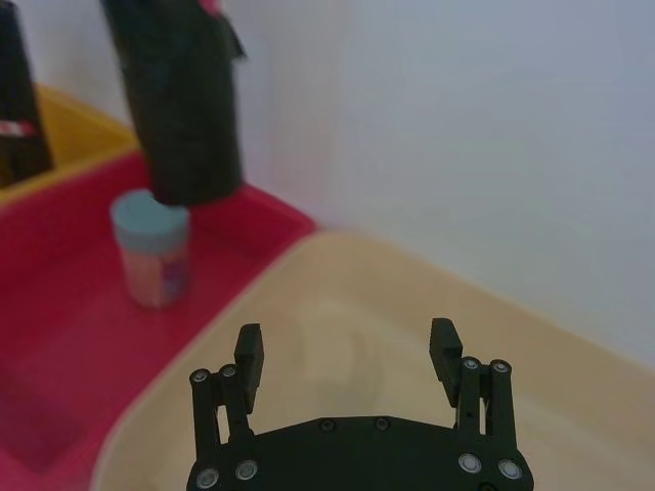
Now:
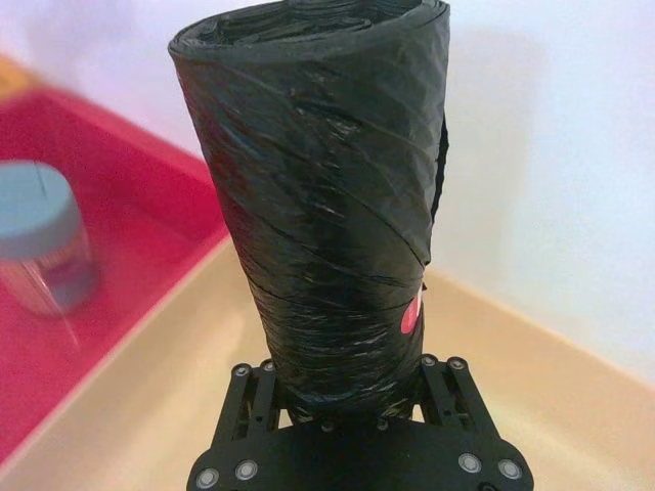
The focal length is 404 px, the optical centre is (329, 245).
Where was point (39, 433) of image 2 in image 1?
[184, 355]
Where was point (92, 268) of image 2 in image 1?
[185, 274]
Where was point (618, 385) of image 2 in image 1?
[594, 359]
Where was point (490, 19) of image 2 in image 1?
[477, 98]
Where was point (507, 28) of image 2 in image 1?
[487, 102]
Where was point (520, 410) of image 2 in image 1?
[522, 392]
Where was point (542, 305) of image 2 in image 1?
[530, 296]
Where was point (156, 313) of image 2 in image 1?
[250, 291]
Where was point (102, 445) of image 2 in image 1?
hidden
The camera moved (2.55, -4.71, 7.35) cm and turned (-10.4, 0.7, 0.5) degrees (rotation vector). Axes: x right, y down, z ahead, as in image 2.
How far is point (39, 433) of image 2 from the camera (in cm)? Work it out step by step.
Match in image 1: (184, 355)
Lens distortion: small
Without the rotation = (184, 355) rotated by (10.4, -0.7, -0.5) degrees = (184, 281)
Disparity in y = 281 - 433 = -152 px
Pixels from centre = 281 - 245 = 36 px
Depth = (focal length * move down - pixels from centre * move ahead) / disparity = (404 * (-4.71) - 36 * 7.35) / (-152) = (-1902.84 - 264.6) / (-152) = -2167.44 / (-152) = 14.3 cm
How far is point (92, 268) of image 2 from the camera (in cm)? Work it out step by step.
Match in image 1: (185, 274)
Lens distortion: small
Without the rotation = (185, 274) rotated by (10.4, -0.7, -0.5) degrees = (179, 202)
Disparity in x = 179 - 92 = 87 px
Pixels from centre = 179 - 329 = -150 px
Depth = (focal length * move right - pixels from centre * move ahead) / disparity = (404 * 2.55 - (-150) * 7.35) / 87 = (1030.2 - (-1102.5)) / 87 = 2132.7 / 87 = 24.5 cm
